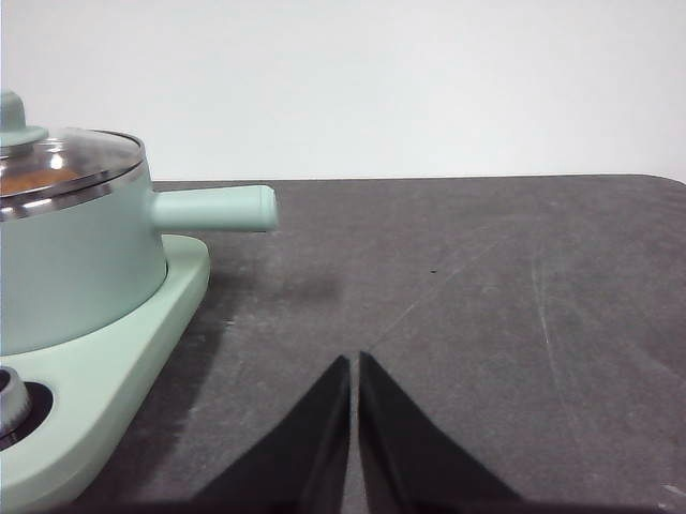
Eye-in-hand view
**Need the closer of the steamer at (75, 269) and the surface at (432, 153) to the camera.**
steamer at (75, 269)

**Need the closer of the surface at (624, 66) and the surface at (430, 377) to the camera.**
surface at (430, 377)

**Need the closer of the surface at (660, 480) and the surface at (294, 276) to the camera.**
surface at (660, 480)

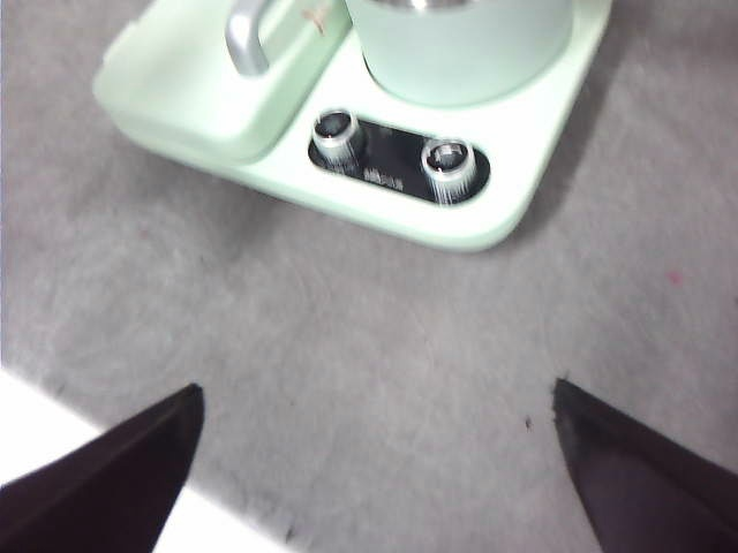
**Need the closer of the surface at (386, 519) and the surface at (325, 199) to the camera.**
surface at (386, 519)

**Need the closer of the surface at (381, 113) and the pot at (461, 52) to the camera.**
pot at (461, 52)

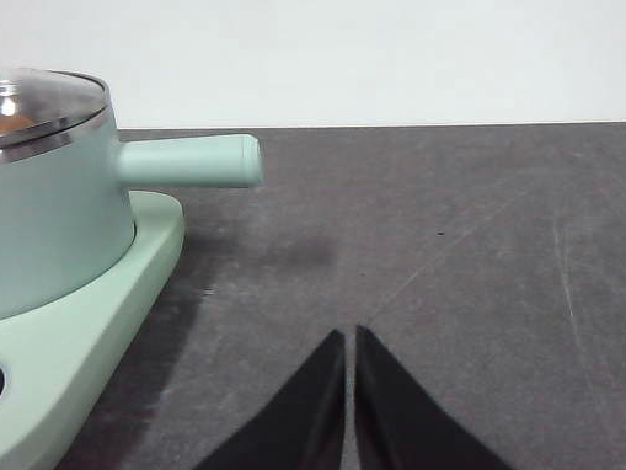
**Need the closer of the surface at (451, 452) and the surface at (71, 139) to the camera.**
surface at (451, 452)

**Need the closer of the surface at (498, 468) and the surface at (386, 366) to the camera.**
surface at (498, 468)

